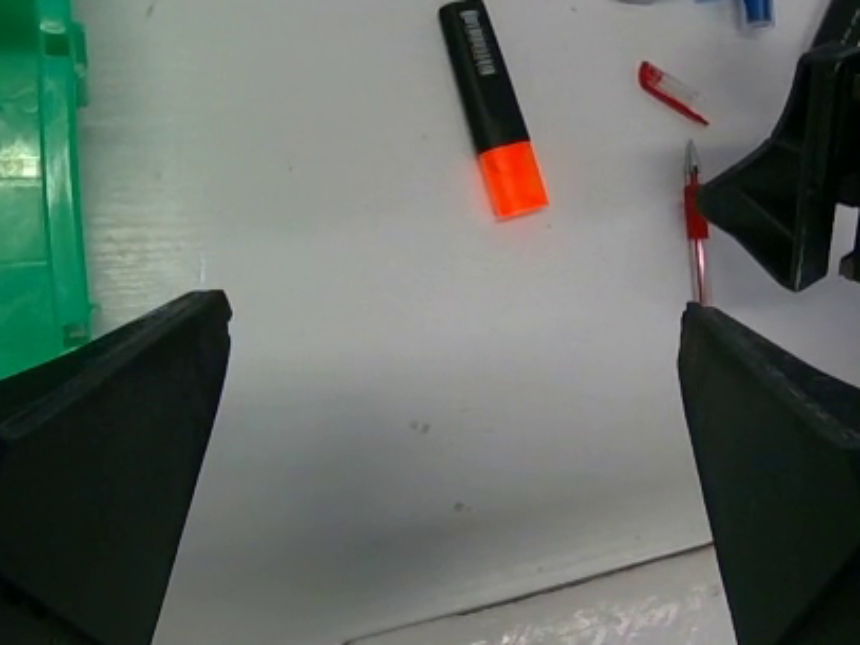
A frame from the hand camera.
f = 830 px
1. Along the tool's pointing axis, how far past the tip is the red pen at (700, 259)?
18.3 cm
2. How far is the red pen at (700, 259) laterally from where the fingertips are?
right by 12.0 cm
